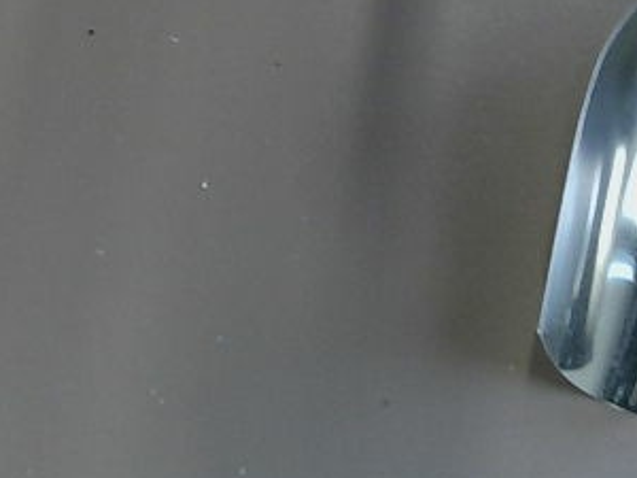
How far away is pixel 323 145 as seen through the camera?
0.339 metres

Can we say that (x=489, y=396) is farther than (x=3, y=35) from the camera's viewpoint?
No

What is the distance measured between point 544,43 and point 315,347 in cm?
13.0

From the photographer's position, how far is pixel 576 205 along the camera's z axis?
29.6 centimetres

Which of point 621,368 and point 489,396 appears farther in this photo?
point 489,396

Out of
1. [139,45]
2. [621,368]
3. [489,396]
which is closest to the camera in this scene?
[621,368]

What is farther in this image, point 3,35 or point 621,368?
point 3,35

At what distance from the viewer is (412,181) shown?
1.094ft

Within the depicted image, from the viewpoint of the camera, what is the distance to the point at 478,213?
329 mm

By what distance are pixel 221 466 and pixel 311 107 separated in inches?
4.91

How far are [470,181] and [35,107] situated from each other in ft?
0.516

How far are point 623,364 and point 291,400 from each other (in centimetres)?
10.9

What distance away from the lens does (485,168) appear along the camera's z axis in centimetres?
33.0

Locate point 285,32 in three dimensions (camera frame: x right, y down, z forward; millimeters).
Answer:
(-12, -73, 345)

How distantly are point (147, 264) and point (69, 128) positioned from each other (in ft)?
0.187

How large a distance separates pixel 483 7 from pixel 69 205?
16.1cm

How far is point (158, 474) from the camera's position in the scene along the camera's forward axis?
341mm

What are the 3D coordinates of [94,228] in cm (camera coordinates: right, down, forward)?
(-7.8, -0.4, 35.1)

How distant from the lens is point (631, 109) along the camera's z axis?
0.954ft

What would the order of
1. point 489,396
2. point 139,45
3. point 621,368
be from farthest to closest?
point 139,45 > point 489,396 > point 621,368

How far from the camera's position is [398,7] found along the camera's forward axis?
1.111 feet

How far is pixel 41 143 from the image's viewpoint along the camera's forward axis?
1.170 feet

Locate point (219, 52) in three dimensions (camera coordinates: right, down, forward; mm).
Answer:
(-35, -66, 348)
